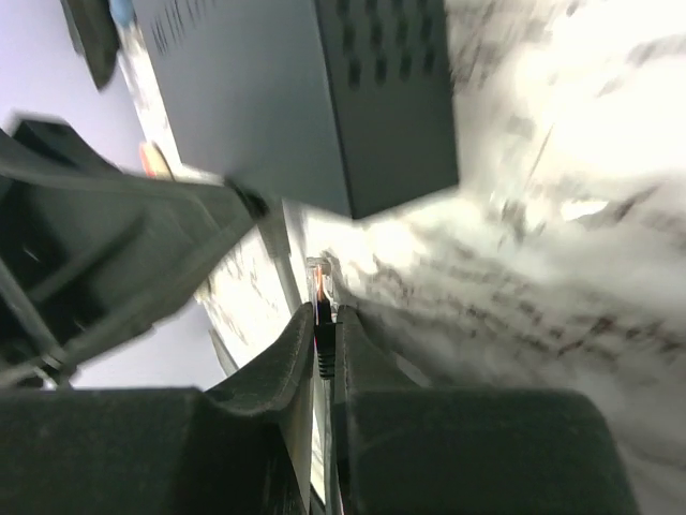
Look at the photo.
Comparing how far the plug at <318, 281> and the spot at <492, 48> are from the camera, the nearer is the spot at <492, 48>.
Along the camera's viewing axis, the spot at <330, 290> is 14.7 centimetres out.
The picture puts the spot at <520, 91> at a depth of 6.4 centimetres.
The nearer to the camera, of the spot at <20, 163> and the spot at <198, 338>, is the spot at <20, 163>.
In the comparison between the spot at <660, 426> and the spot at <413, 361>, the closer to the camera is the spot at <660, 426>.
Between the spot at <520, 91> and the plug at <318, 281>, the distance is 9.3 centimetres.
